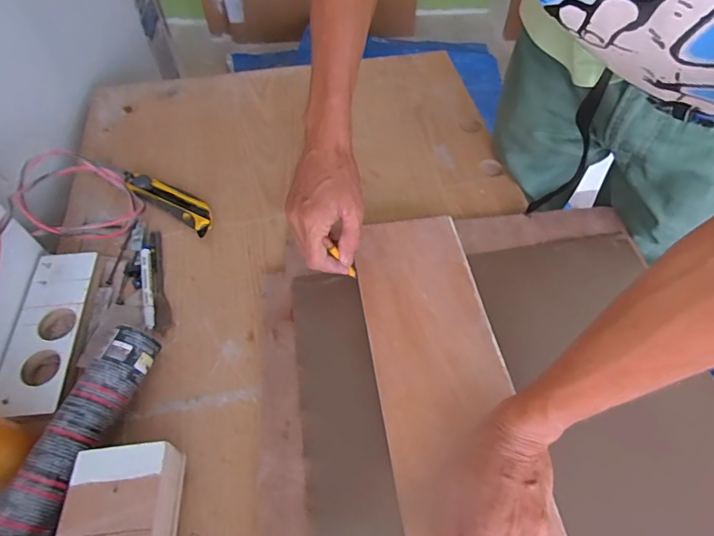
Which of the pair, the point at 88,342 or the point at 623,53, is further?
the point at 88,342

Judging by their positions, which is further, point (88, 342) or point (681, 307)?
point (88, 342)

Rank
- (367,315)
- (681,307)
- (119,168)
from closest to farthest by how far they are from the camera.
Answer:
(681,307), (367,315), (119,168)

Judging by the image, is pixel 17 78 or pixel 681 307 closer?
pixel 681 307

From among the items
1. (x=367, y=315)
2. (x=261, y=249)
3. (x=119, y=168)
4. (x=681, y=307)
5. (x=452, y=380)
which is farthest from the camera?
(x=119, y=168)

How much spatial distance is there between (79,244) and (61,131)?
11.92 inches

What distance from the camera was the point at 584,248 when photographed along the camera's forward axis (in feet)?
1.772

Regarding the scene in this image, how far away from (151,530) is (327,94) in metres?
0.388

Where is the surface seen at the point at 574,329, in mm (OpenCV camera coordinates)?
(256, 72, 514)

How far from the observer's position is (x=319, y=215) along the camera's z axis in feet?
1.378

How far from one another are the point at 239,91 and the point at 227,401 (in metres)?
0.523

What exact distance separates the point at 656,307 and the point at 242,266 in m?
0.431

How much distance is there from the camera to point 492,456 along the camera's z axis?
0.352 m

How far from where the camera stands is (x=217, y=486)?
408 mm

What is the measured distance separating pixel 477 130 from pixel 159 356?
1.758 ft

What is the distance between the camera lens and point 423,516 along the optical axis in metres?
0.363

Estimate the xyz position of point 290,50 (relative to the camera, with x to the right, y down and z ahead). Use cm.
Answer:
(-29.1, -95.4, 197.8)

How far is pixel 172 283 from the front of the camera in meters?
0.531

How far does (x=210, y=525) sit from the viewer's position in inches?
15.37

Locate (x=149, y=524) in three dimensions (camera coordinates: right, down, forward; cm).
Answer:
(-15.4, 19.2, 34.1)

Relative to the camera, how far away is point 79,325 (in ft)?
1.579

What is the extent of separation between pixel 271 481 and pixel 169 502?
88mm

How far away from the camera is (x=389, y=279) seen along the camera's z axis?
0.495 meters
